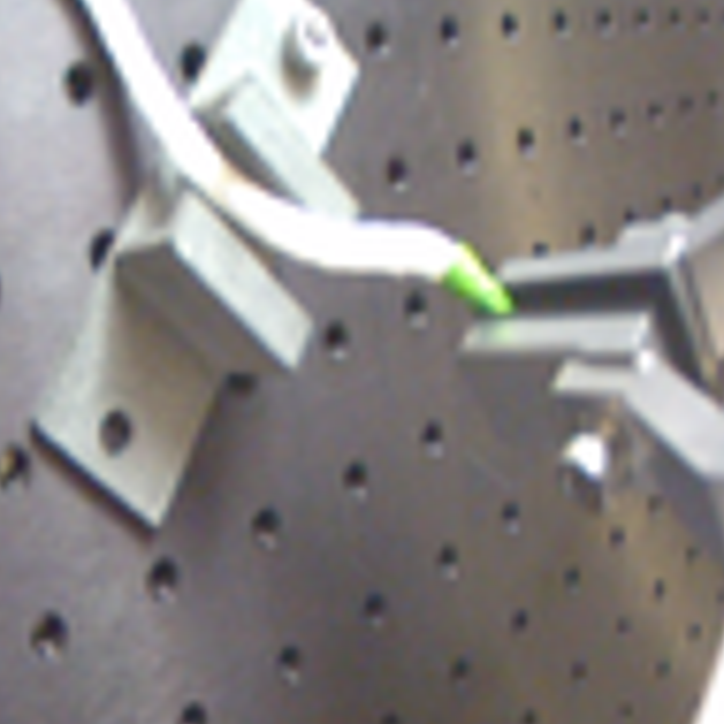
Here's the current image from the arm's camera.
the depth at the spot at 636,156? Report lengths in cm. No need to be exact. It's 25cm away.
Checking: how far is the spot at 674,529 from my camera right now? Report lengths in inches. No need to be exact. Close to 11in.
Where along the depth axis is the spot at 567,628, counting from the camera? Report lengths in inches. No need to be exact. About 9in.
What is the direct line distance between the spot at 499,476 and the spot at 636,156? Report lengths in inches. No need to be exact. Approximately 4in.
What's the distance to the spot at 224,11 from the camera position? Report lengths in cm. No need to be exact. 16cm, roughly.
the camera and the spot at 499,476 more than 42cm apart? no
